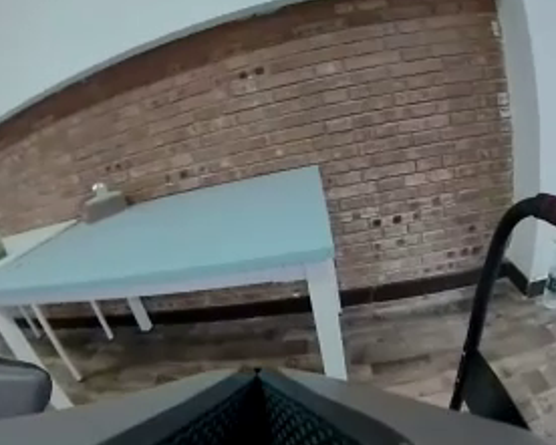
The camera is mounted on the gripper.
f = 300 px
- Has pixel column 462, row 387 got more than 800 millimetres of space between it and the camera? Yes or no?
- no
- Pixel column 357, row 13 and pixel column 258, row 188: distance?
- Looks like 81.8 centimetres.
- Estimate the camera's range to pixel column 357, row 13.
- Maybe 106.2 centimetres.
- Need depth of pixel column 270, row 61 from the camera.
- Around 115.9 centimetres.
